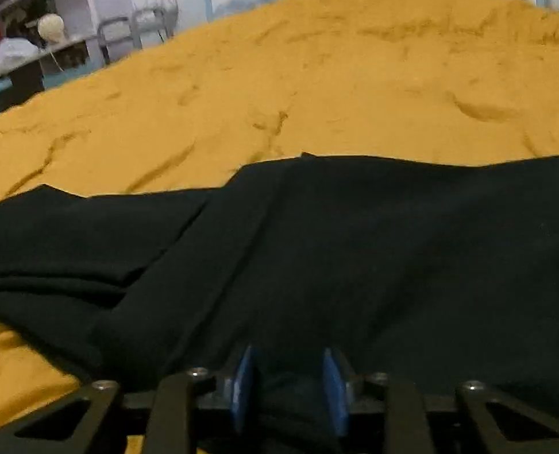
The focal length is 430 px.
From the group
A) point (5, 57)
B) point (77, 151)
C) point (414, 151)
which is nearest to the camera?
point (414, 151)

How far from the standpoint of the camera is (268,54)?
111.7 centimetres

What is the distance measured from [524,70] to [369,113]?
39.5 cm

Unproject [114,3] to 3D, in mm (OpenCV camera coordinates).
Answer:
(-930, -1268, 2059)

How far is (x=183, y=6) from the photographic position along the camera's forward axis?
2.063 metres

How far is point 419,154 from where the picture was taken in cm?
33.3

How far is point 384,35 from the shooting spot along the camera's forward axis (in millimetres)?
1159

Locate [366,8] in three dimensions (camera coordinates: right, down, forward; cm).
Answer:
(29.1, -75.9, 132.5)

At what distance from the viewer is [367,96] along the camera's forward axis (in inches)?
21.52

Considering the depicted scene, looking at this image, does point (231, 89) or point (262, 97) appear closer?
point (262, 97)

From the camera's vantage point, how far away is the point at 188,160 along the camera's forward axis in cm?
42.8

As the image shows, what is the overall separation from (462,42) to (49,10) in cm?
249.9

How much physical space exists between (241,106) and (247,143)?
7.45 inches

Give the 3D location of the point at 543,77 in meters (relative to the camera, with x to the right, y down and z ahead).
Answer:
(0.438, -0.259, 0.590)

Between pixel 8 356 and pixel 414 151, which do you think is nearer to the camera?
pixel 8 356

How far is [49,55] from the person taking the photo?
2023mm

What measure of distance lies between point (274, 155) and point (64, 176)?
277 millimetres

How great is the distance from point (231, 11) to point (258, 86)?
39.93 inches

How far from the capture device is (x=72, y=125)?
727 millimetres

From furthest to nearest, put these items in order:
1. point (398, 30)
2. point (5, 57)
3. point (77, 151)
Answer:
point (5, 57) > point (398, 30) > point (77, 151)

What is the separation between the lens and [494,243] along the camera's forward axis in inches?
6.85

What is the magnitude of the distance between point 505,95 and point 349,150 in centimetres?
25.8

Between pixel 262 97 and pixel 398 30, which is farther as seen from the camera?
pixel 398 30
